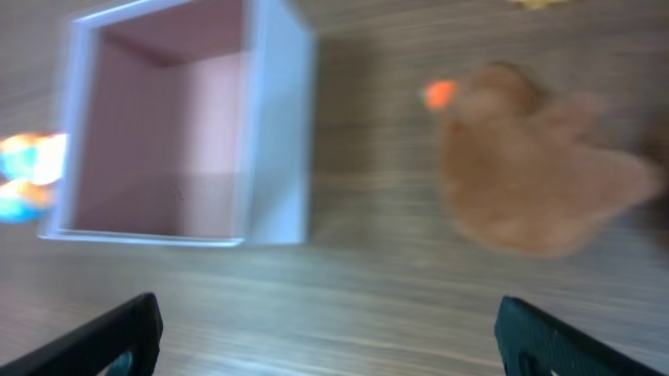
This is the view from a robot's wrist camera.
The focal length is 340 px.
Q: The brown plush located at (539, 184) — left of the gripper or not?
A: no
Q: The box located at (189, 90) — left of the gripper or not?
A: yes
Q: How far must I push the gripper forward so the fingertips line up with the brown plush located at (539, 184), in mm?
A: 78
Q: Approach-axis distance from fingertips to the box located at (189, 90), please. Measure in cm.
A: 29.5
